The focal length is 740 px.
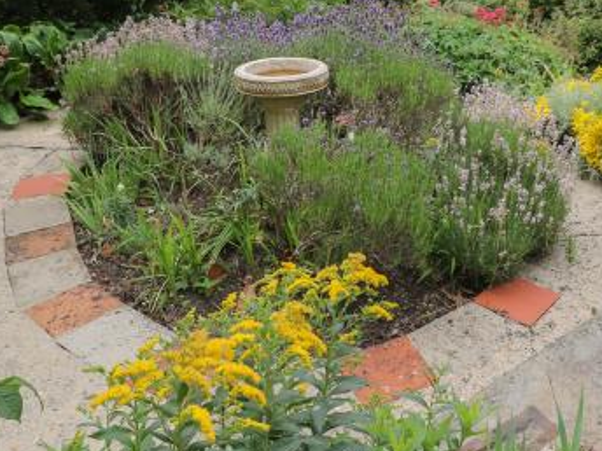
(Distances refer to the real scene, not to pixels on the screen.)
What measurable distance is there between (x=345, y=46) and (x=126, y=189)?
150 cm

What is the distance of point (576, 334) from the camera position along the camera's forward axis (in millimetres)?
2590

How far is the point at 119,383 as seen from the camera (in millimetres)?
1463

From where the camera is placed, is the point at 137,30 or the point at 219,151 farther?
the point at 137,30

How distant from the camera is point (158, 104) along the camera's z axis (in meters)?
3.89

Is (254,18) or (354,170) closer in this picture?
(354,170)

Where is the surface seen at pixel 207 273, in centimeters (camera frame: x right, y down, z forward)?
(-37, 18, 305)

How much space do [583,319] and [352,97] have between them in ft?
5.20

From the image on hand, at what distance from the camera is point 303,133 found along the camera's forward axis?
3094 millimetres

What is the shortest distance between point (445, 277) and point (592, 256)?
682 mm

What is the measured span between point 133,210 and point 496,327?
1.71 m

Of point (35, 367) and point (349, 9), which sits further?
point (349, 9)

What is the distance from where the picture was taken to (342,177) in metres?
2.84

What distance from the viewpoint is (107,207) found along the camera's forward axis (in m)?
3.44

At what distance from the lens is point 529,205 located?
2981 millimetres

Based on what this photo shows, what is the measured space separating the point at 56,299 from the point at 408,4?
455 centimetres

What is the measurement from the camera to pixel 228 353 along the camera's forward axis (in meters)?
1.36

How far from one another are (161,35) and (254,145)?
135cm

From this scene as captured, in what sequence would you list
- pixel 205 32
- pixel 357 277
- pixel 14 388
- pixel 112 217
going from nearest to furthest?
pixel 14 388 → pixel 357 277 → pixel 112 217 → pixel 205 32

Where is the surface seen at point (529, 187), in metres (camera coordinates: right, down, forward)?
(1.00, -0.16, 3.14)

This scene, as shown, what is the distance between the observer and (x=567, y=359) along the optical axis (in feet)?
8.09

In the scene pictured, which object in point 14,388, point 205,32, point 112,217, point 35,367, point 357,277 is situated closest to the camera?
point 14,388

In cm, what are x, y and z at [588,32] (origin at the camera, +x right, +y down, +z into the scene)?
(227, -151, 546)
